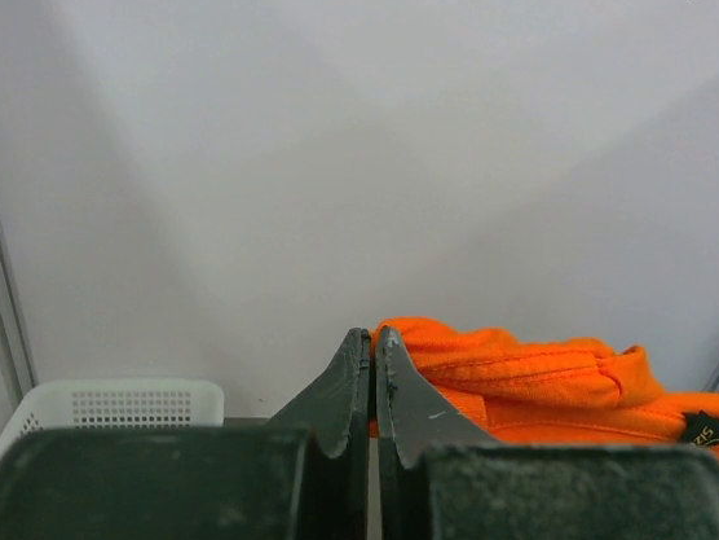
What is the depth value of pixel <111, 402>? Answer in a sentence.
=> I'd say 0.745 m.
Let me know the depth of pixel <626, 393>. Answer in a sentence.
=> It's 0.167 m away.
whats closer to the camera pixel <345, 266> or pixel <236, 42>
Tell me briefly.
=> Going with pixel <236, 42>.
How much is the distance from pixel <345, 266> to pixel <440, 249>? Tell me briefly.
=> Somewhere around 0.140 m.
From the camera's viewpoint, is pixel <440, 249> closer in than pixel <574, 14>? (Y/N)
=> N.
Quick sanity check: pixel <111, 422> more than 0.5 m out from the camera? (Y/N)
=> Y.
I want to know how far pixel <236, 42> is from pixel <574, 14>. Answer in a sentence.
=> My estimate is 0.398 m.
